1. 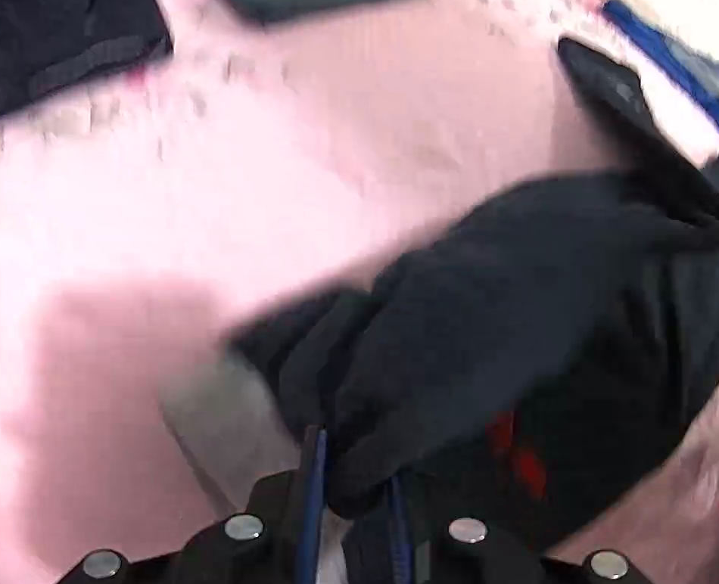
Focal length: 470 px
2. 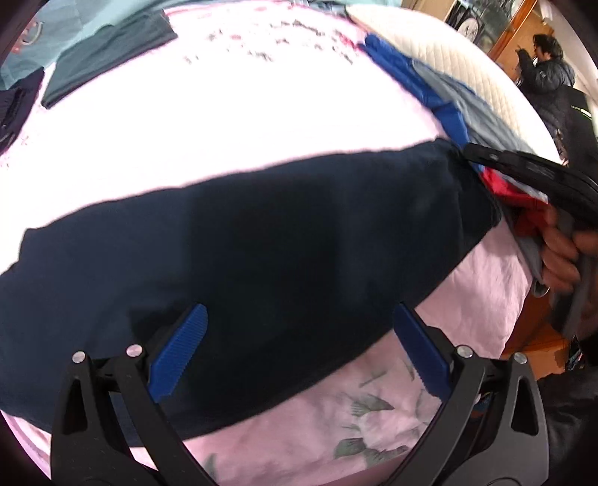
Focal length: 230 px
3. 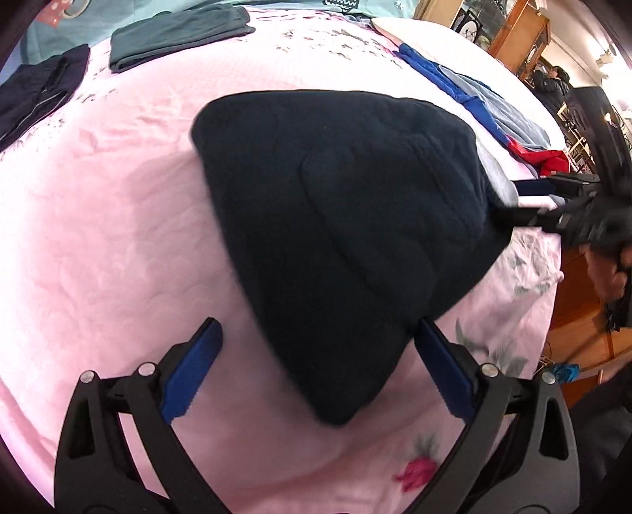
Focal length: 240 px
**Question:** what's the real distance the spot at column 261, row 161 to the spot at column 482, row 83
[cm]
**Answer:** 65.9 cm

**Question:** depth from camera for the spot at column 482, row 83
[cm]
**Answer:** 39.7 cm

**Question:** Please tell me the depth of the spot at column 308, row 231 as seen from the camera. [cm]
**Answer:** 10.3 cm

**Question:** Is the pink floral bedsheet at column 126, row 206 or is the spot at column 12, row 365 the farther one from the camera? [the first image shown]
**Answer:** the pink floral bedsheet at column 126, row 206

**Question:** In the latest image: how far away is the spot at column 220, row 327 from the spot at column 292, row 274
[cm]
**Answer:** 4.5 cm

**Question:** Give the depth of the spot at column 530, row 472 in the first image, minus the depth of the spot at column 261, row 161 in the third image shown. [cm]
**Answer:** 9.9 cm

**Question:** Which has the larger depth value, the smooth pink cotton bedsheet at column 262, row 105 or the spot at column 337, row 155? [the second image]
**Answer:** the smooth pink cotton bedsheet at column 262, row 105

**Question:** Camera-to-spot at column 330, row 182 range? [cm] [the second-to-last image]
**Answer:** 16.2 cm

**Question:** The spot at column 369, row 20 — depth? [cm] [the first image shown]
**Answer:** 38.5 cm

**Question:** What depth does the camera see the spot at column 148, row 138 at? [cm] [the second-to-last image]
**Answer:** 16.8 cm

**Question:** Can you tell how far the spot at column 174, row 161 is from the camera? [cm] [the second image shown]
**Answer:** 16.6 cm

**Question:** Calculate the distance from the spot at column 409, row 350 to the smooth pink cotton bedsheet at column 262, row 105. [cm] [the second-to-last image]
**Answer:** 24.2 cm

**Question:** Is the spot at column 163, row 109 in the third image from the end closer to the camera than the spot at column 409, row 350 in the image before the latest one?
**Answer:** no

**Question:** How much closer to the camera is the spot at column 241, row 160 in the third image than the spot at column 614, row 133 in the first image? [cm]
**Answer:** 29.1 cm

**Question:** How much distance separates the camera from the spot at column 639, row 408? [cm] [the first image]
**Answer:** 24.0 cm

